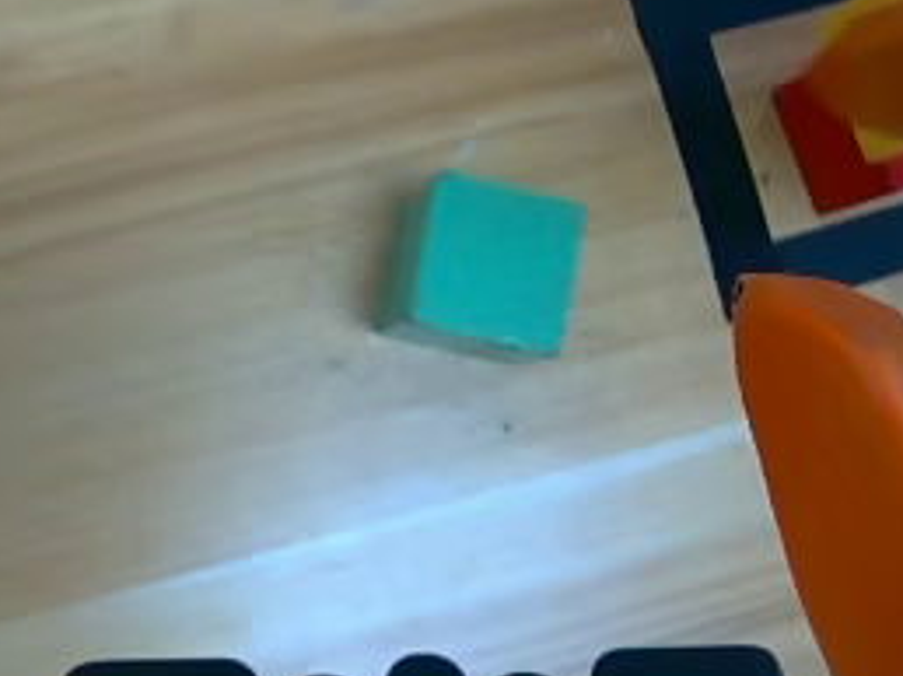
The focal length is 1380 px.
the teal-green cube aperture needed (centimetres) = 4.5
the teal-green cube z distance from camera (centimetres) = 34.7
